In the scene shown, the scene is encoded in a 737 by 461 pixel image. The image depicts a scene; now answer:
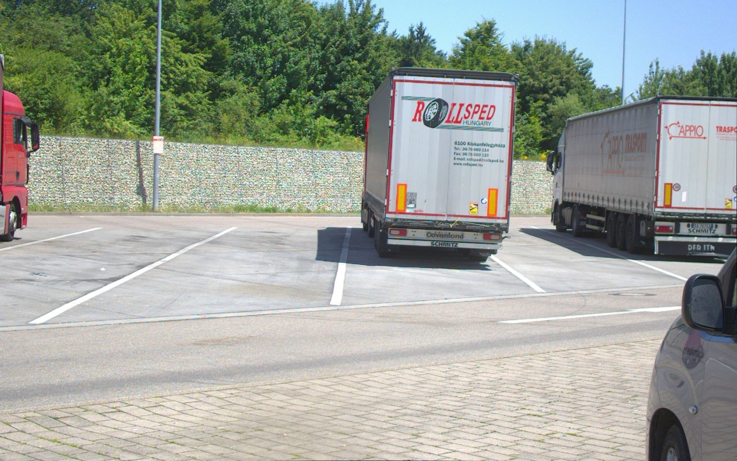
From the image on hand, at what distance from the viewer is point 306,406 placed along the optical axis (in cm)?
882

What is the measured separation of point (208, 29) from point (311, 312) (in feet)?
128

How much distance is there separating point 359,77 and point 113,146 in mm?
15680

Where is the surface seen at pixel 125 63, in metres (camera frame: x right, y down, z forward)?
(-9.36, -6.27, 51.13)

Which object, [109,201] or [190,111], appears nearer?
[109,201]

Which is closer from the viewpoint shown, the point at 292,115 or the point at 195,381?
the point at 195,381

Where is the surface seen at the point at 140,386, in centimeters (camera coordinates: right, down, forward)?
(-175, 124, 1019)

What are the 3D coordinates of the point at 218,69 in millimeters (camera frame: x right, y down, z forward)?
(-6296, -6622, 56138)

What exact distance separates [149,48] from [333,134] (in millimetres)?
10082

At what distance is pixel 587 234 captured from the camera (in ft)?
141

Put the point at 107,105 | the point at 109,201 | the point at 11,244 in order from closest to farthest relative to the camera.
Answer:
the point at 11,244
the point at 109,201
the point at 107,105

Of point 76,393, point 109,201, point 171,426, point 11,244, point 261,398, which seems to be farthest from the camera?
point 109,201

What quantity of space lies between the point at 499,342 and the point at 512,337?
1.45 ft

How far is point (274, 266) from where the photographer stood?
2549 centimetres

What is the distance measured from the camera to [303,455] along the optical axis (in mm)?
7196

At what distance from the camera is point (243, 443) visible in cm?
746

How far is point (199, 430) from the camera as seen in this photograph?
7779mm

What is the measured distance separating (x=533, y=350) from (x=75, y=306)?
22.7ft

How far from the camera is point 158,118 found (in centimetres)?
5207

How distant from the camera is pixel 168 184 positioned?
47.9m

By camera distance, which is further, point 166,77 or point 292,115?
point 292,115

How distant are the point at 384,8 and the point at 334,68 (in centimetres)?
494

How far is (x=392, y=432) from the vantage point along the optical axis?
7923mm
